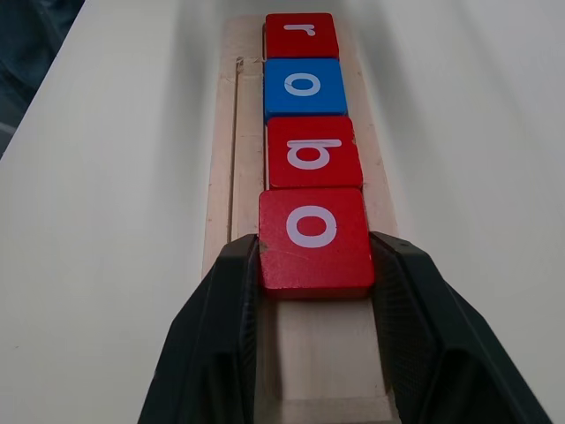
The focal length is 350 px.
Which one is deeper in the image, the spot at 132,179 or the spot at 176,330? Tell me briefly. -> The spot at 132,179, I'd say.
The spot at 482,121 or the spot at 458,213, farther from camera? Tell me briefly. -> Farther: the spot at 482,121
What depth does the camera see the spot at 217,171 at in metres? Tell me briefly. -> 0.112 m or so.
Please estimate how far the spot at 458,213 lies from the spot at 176,330. I need it in metres. Answer in a sentence. -> I get 0.099 m.
Give me the range from the camera to the spot at 265,63. I need it in metres. Tell me briefly. -> 0.120 m.
